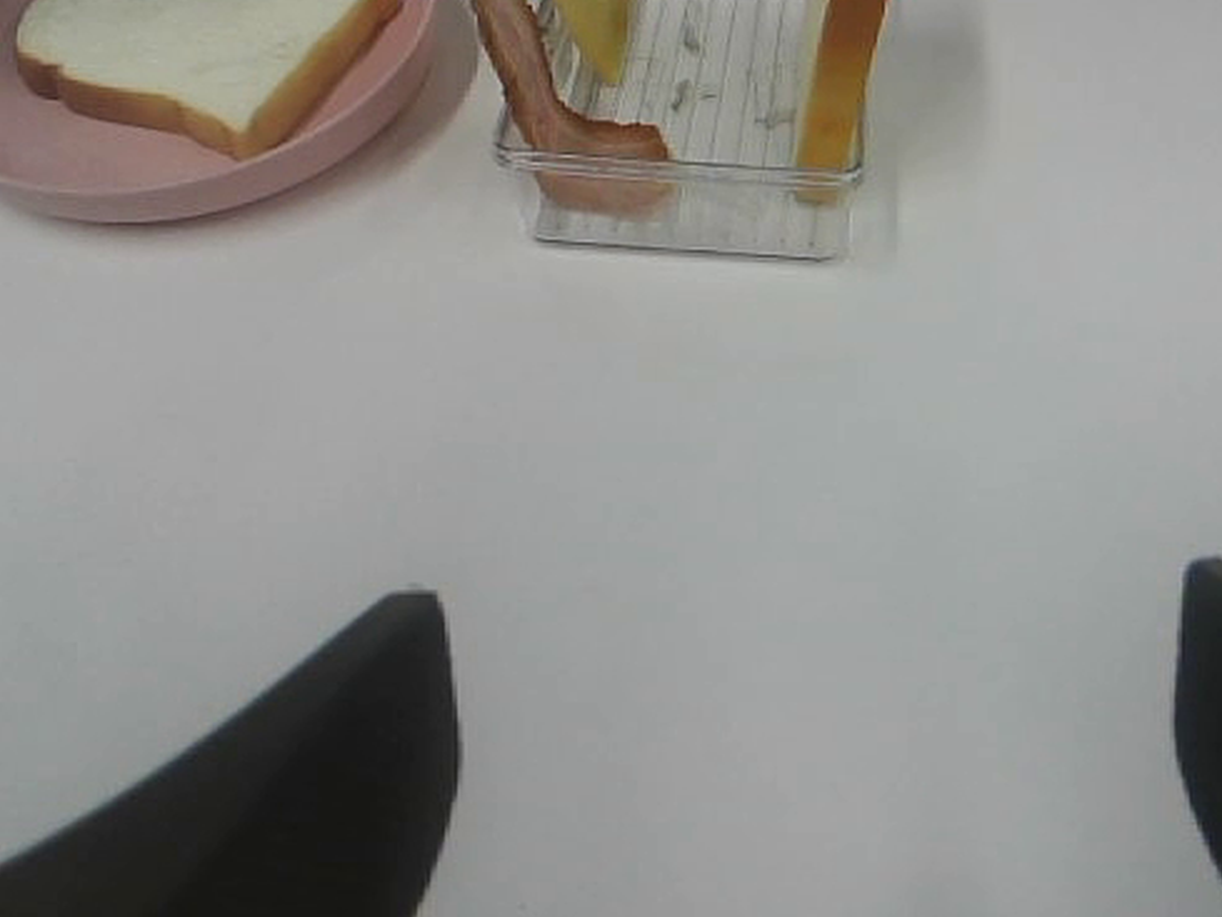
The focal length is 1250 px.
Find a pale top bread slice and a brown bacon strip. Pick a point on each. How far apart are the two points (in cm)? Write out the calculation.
Pale top bread slice: at (216, 43), depth ≈ 50.3 cm
Brown bacon strip: at (506, 18), depth ≈ 43.9 cm
Offset across the image ≈ 13.0 cm
Depth offset = 50.3 - 43.9 = 6.4 cm
Total distance = √(offset across the image² + depth offset²) = √(13.0² + 6.4²) = 14.5 cm
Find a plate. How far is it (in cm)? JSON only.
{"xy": [78, 168], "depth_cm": 48.8}
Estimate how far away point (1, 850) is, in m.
0.329
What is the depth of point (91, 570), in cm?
38.2
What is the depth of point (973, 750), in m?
0.355
